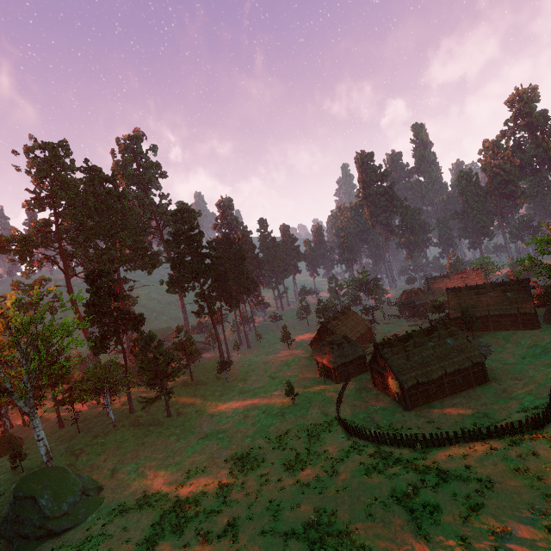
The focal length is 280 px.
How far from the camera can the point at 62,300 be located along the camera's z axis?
36219 millimetres

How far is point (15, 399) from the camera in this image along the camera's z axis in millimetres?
30484

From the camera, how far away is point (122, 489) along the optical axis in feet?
101

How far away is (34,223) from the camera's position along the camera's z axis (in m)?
54.8

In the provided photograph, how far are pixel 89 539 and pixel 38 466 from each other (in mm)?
16812

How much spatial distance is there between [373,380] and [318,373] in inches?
432

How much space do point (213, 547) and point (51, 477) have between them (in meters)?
21.0

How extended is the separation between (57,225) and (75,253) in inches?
255

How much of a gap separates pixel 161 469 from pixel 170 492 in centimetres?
559

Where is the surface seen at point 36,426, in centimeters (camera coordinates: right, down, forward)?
(-2759, 1745, 3181)

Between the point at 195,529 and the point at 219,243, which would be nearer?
the point at 195,529

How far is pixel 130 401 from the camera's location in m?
44.7

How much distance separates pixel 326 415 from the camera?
1405 inches

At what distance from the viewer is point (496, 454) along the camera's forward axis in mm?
21312

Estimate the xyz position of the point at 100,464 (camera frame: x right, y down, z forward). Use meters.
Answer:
(-22.04, 23.77, 34.66)

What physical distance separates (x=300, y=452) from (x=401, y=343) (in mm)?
19600

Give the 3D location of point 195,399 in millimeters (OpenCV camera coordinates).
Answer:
(-13965, 21665, 48312)

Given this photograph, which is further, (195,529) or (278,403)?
(278,403)

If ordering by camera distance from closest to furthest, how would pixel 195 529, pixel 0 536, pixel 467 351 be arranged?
1. pixel 195 529
2. pixel 0 536
3. pixel 467 351

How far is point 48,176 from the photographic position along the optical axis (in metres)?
58.1

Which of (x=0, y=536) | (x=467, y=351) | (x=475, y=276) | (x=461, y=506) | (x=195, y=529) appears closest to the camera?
(x=461, y=506)

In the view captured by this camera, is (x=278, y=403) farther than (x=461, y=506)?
Yes

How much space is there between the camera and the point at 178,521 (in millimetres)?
24328
